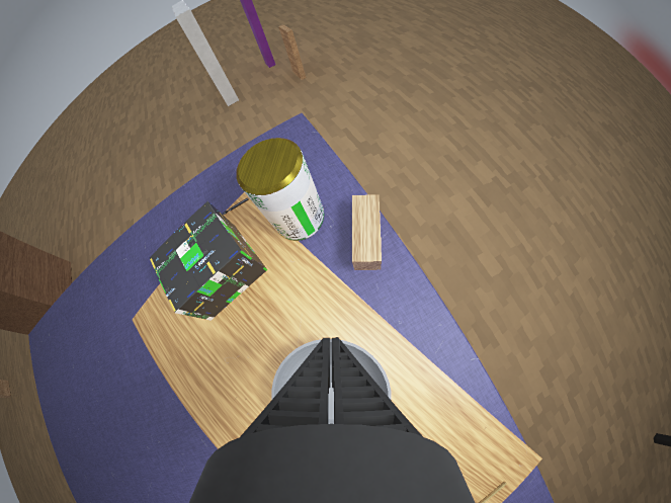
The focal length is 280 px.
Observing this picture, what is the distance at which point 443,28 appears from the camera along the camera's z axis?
58.24 inches

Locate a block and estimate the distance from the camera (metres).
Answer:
[366,233], 0.299 metres

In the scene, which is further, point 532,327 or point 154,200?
point 154,200

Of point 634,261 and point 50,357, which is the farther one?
point 634,261

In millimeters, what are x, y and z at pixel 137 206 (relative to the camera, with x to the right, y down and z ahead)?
(-1118, -256, 1289)

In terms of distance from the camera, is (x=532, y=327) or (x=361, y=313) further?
(x=532, y=327)

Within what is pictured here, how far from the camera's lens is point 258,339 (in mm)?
312

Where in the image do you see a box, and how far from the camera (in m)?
(205,264), 0.268 m

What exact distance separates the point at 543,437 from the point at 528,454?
0.866m

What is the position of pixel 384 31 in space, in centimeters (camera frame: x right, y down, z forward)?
(34.0, -153.4, 151.2)

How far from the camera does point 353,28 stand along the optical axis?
1.566m

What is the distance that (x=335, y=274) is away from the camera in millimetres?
326

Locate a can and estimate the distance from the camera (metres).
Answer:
(281, 187), 0.234 metres

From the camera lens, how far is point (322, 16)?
1.700 m

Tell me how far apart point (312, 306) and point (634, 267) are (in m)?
1.572

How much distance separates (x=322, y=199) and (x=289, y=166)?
0.416 ft

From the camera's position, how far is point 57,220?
145.9 cm

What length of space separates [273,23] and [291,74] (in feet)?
3.092

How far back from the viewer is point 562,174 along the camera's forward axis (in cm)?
101.1

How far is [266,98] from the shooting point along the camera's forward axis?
4.565ft
